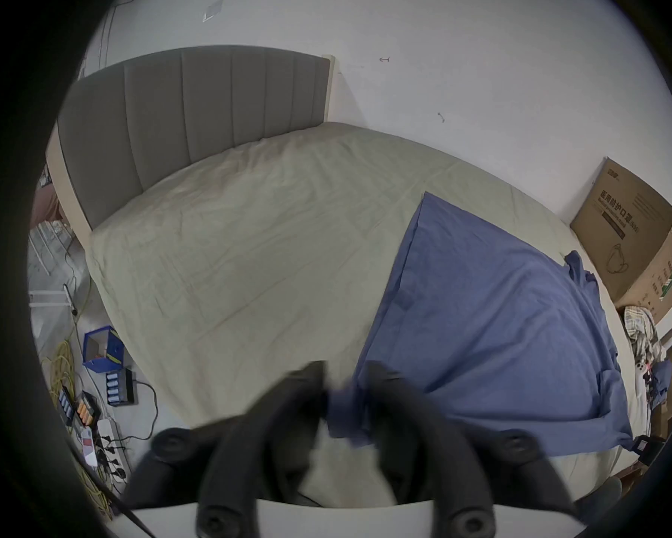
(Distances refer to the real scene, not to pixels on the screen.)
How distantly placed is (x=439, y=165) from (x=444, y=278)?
0.578 m

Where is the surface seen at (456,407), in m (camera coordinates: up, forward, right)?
(-0.132, 0.152, 0.114)

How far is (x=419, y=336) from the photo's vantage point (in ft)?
0.669

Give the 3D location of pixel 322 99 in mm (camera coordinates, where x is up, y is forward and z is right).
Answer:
(848, 842, -80)

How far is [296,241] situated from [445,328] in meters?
0.218

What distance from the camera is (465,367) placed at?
0.180 meters

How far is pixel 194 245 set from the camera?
0.259 m

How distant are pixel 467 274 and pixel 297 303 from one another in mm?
244

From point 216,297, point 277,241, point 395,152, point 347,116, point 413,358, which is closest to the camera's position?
point 413,358

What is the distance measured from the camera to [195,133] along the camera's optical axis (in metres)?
0.422

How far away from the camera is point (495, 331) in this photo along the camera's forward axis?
211 millimetres

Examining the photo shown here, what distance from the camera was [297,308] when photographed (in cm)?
21.6

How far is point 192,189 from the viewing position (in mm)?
365

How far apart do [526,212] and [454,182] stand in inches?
13.07

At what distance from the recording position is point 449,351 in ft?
0.634

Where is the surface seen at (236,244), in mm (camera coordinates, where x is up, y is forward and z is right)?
(33, 268, -136)

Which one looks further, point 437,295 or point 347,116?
point 347,116

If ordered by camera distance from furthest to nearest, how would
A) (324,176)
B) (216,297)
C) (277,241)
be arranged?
(324,176), (277,241), (216,297)

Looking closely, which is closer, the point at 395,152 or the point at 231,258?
the point at 231,258

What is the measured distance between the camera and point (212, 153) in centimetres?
51.0

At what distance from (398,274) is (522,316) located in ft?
0.681

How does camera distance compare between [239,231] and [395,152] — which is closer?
[239,231]

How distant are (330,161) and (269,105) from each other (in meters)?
0.399
